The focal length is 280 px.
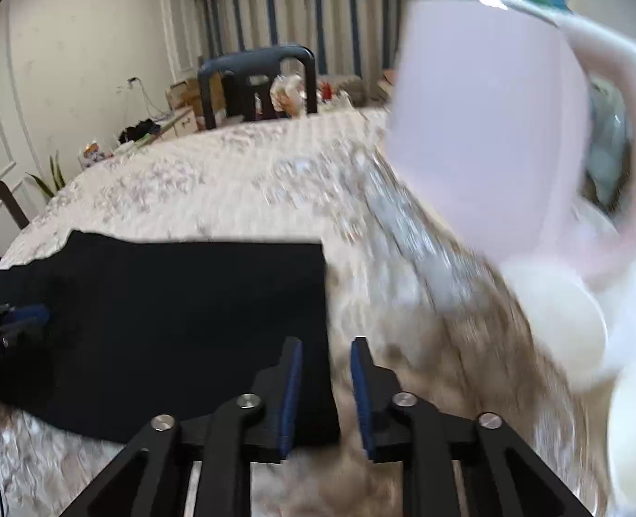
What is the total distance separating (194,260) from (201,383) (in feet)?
0.37

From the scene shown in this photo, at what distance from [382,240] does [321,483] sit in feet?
0.50

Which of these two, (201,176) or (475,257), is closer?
(475,257)

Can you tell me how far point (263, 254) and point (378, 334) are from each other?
0.380 ft

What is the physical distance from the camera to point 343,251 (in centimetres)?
23.8

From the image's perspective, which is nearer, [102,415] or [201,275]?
[102,415]

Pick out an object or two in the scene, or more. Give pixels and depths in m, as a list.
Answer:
- pants (179, 316): 0.191 m

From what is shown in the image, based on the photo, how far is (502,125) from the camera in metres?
0.10

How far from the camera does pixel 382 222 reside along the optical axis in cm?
18.0

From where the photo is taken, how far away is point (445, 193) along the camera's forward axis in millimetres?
138

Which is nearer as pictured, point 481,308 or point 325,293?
point 481,308

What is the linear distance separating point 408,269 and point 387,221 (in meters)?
0.03

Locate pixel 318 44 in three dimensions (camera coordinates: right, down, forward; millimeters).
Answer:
(-12, -2930, 3067)

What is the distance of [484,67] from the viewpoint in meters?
0.09

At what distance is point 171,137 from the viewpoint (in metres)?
2.18

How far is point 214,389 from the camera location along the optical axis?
0.15 m

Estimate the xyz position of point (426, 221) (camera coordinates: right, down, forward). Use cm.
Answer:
(5.4, -1.9, 13.4)

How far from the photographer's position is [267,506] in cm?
10.1
